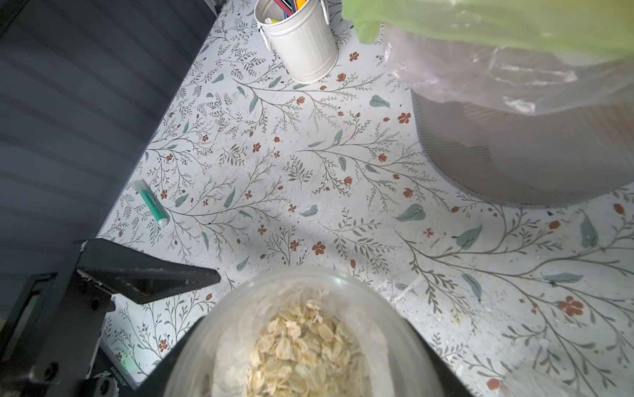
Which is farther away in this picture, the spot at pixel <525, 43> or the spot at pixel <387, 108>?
spot at pixel <387, 108>
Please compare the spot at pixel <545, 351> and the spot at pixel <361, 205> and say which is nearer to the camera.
spot at pixel <545, 351>
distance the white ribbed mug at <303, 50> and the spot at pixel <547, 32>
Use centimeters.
33.6
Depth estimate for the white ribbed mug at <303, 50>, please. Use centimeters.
37.1
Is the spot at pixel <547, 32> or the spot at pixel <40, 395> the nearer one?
spot at pixel <547, 32>
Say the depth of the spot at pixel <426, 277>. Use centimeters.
29.0
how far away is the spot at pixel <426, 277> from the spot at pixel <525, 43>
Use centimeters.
23.9
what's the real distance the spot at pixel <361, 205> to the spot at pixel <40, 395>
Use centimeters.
29.8
